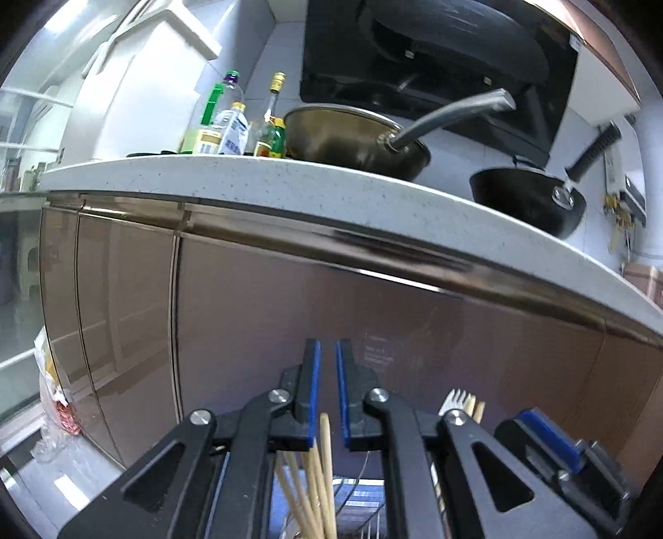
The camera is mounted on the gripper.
What's the depth of pixel (177,408) in this frame? Answer in m. Just the number.
0.273

How much farther than the speckled white counter at (331,186) is the black pan at (525,195) from the camera? Answer in m. Just the number.
0.174

depth of the cabinet fronts at (289,311)
Answer in m. Just the number.
0.227

Between the black pan at (525,195) and the wok at (352,137), how far is it? Answer in m. Just the number.
0.359

depth from camera for the wok at (352,137)
Answer in m. Just the number.
0.393

Please tell me the depth of pixel (402,242) as seen from the camera. Answer in m. Just the number.
0.204

Any idea how far the cabinet fronts at (289,311) is from the speckled white counter at (331,186)? Answer in m. Just the number.
0.115

Which of the two, pixel (244,331) or pixel (342,136), is further from the camera?
pixel (342,136)

